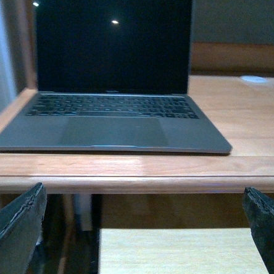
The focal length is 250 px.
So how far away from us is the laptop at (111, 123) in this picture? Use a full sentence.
The laptop at (111, 123) has a depth from the camera of 36.9cm.
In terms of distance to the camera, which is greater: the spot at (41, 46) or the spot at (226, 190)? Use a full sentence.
Out of the spot at (41, 46) and the spot at (226, 190), the one further from the camera is the spot at (41, 46).
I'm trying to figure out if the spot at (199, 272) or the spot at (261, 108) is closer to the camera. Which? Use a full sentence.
In the comparison between the spot at (199, 272) and the spot at (261, 108), the closer to the camera is the spot at (199, 272).
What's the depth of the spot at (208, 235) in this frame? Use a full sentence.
The distance from the camera to the spot at (208, 235) is 30.9cm.
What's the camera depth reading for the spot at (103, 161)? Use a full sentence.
The depth of the spot at (103, 161) is 29.3cm.
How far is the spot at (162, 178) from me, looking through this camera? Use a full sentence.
From the viewpoint of this photo, the spot at (162, 178) is 27.5cm away.
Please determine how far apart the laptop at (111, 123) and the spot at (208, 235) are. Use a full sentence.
The vector from the laptop at (111, 123) to the spot at (208, 235) has a length of 20.1cm.
